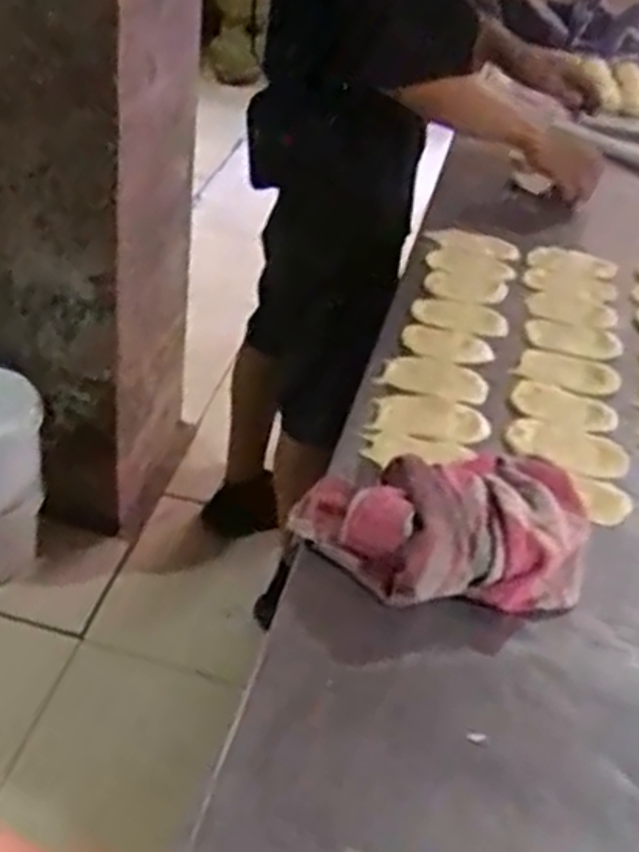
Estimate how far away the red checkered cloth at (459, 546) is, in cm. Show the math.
Edges: (291, 518), (589, 543)
True span ≈ 22.3 cm
Span in the image = √((589 − 291)² + (543 − 518)²) = 299 px
Focal length ≈ 990 px
Depth = focal length × true span ÷ span in the image = 990 × 22.3 ÷ 299 = 73.8 cm
